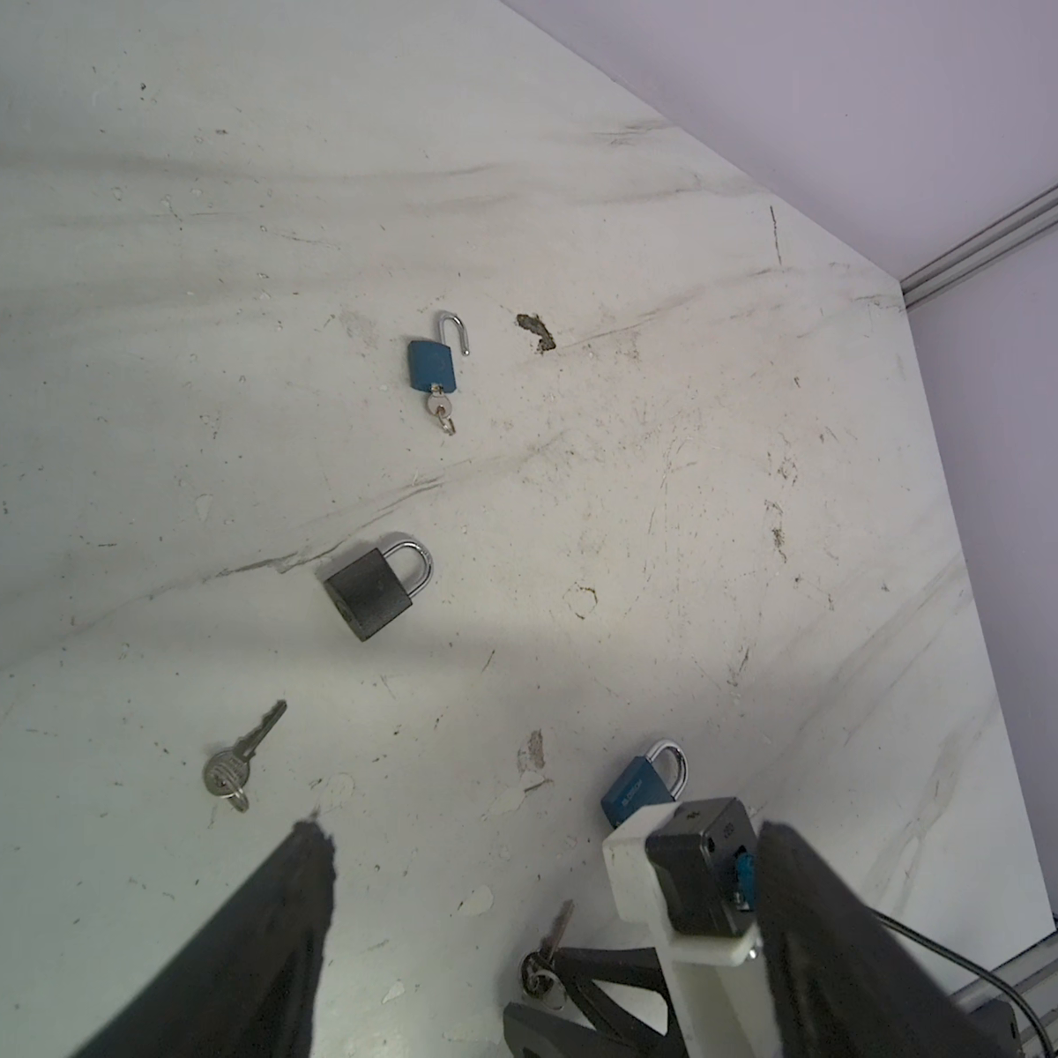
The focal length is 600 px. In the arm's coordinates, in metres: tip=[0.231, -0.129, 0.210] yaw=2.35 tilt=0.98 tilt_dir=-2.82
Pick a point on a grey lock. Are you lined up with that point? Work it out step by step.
Grey lock: at (369, 592)
Where the gripper would land, going straight down: (279, 811)
Error right in the picture ≈ 0.024 m
Error up in the picture ≈ 0.086 m
Picture right, in the arm's axes = (cos(yaw), sin(yaw)) = (cos(2.35), sin(2.35)) = (-0.703, 0.711)
Picture up, in the arm's axes = (-sin(yaw), cos(yaw)) = (-0.711, -0.703)
Move = error right × picture right + error up × picture up = 0.024 × (-0.703, 0.711) + 0.086 × (-0.711, -0.703) = (-0.078, -0.043) m
Target = tip + move = (0.231, -0.129) + (-0.078, -0.043) = (0.153, -0.172) m
Length of the move = √((-0.078)² + (-0.043)²) = 0.089 m
Lined up (within 0.02 m)? 0.089 ≥ 0.02, so no
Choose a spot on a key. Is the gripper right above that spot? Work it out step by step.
Key: at (228, 765)
Where the gripper would land, going straight down: (279, 811)
Error right in the picture ≈ -0.022 m
Error up in the picture ≈ 0.016 m
Picture right, in the arm's axes = (cos(yaw), sin(yaw)) = (cos(2.35), sin(2.35)) = (-0.703, 0.711)
Picture up, in the arm's axes = (-sin(yaw), cos(yaw)) = (-0.711, -0.703)
Move = error right × picture right + error up × picture up = -0.022 × (-0.703, 0.711) + 0.016 × (-0.711, -0.703) = (0.004, -0.027) m
Target = tip + move = (0.231, -0.129) + (0.004, -0.027) = (0.235, -0.156) m
Length of the move = √(0.004² + (-0.027)²) = 0.027 m
Lined up (within 0.02 m)? 0.027 ≥ 0.02, so no
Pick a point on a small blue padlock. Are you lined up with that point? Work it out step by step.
Small blue padlock: at (640, 787)
Where the gripper would land, going straight down: (279, 811)
Error right in the picture ≈ 0.184 m
Error up in the picture ≈ 0.005 m
Picture right, in the arm's axes = (cos(yaw), sin(yaw)) = (cos(2.35), sin(2.35)) = (-0.703, 0.711)
Picture up, in the arm's axes = (-sin(yaw), cos(yaw)) = (-0.711, -0.703)
Move = error right × picture right + error up × picture up = 0.184 × (-0.703, 0.711) + 0.005 × (-0.711, -0.703) = (-0.133, 0.127) m
Target = tip + move = (0.231, -0.129) + (-0.133, 0.127) = (0.098, -0.002) m
Length of the move = √((-0.133)² + 0.127²) = 0.184 m
Lined up (within 0.02 m)? 0.184 ≥ 0.02, so no
